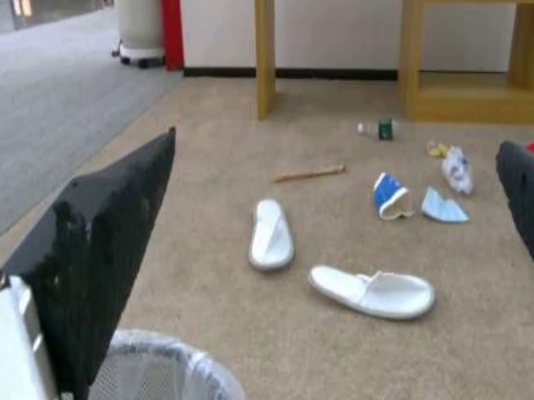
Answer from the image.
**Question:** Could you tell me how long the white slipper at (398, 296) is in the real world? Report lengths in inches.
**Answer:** 9.3 inches

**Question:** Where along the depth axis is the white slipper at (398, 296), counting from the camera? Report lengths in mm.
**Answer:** 785 millimetres

